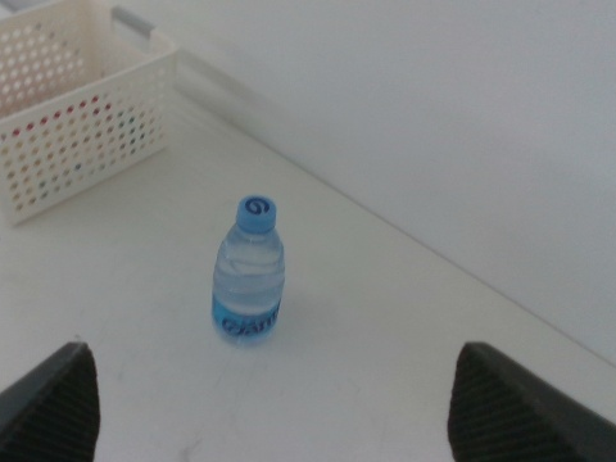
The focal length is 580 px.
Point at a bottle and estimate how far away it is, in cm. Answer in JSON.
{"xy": [249, 270], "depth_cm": 47.1}
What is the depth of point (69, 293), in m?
0.571
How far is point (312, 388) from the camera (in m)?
0.522
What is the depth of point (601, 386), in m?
0.550
